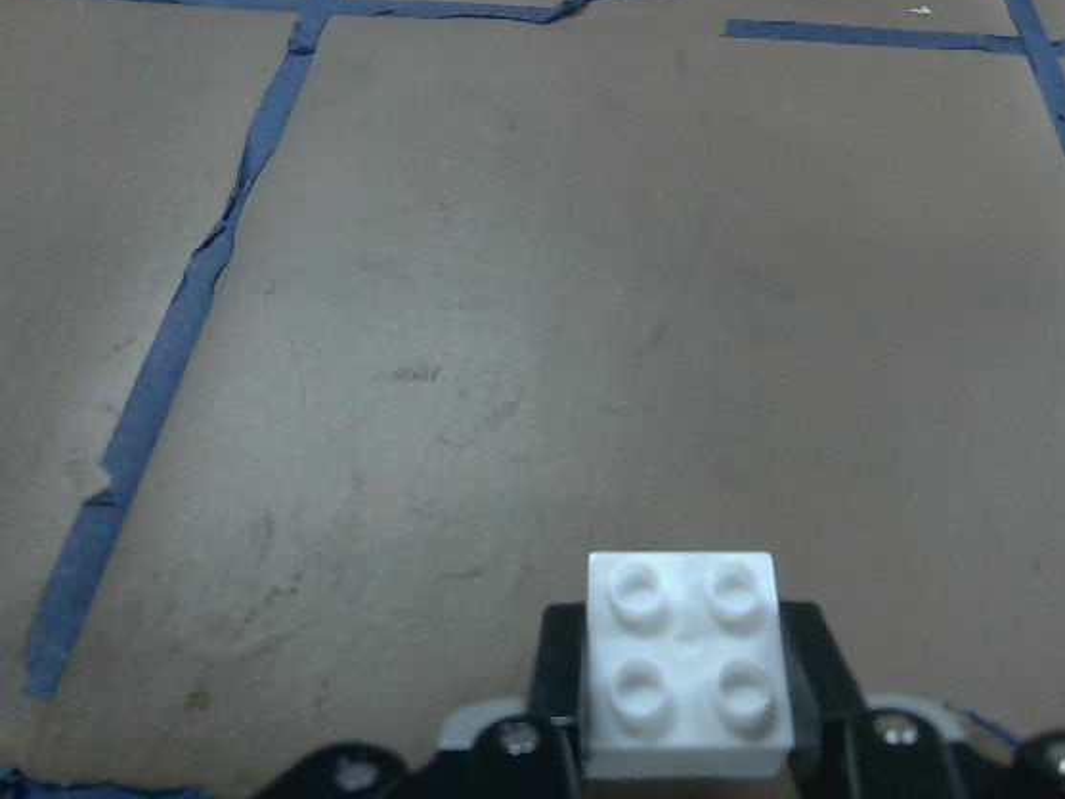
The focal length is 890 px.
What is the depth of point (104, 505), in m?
0.185
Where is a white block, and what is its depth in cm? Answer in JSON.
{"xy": [685, 666], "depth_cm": 13.8}
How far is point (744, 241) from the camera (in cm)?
24.0
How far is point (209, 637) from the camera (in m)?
0.170
